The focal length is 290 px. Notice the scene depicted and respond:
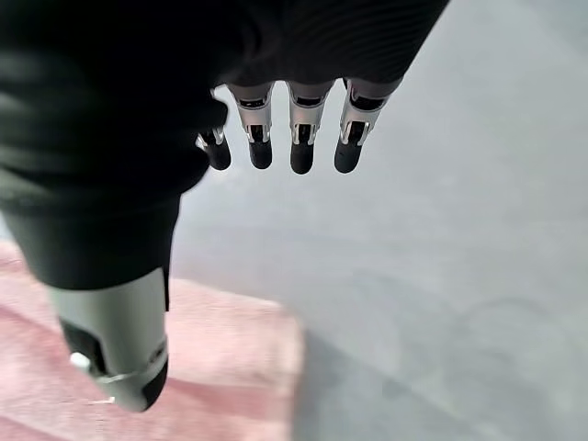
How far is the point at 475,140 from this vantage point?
36.5 cm

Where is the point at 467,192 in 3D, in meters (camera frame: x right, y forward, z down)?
(0.231, 0.361, -0.052)

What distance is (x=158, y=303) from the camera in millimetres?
76

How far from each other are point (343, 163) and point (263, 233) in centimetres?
18.6

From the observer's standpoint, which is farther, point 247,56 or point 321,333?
point 321,333

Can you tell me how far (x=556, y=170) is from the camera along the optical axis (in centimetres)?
37.5

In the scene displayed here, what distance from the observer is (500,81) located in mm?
374

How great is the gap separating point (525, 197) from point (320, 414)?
1.200ft

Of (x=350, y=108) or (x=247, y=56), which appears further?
(x=350, y=108)

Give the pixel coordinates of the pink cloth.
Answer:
(230, 367)

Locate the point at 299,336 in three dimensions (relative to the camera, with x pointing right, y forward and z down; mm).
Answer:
(21, 298, 105)

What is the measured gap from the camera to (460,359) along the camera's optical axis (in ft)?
1.149

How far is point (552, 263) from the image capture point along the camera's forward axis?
36.8 centimetres

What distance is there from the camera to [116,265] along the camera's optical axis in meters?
0.062

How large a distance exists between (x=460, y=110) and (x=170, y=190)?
0.418 meters

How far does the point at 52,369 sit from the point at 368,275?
1.051 ft

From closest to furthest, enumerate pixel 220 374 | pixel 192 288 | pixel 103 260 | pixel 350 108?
pixel 103 260
pixel 350 108
pixel 220 374
pixel 192 288

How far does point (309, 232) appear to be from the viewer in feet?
1.143
